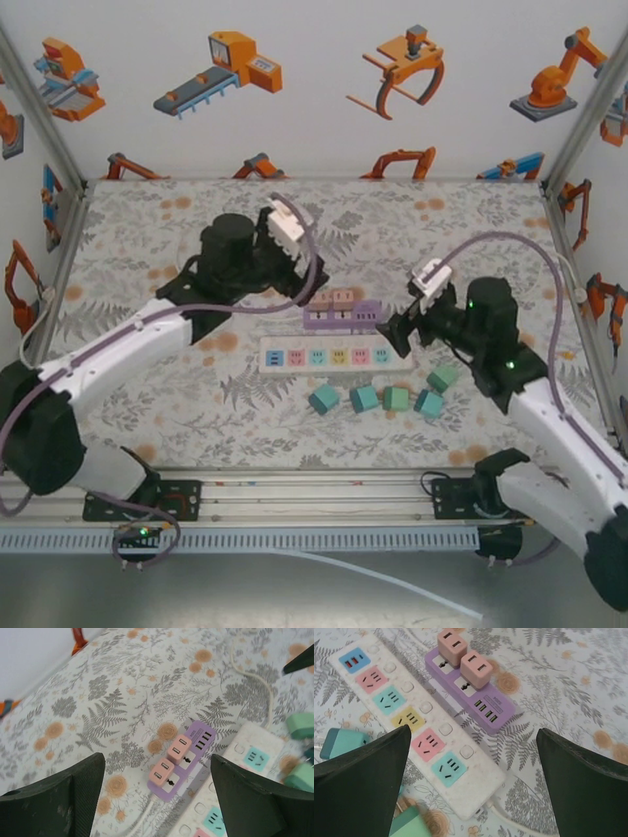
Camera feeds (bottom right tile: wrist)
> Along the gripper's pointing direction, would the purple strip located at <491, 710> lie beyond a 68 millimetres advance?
Yes
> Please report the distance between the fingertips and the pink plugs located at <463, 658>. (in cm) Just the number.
17
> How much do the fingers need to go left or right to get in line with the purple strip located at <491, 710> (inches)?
1 right
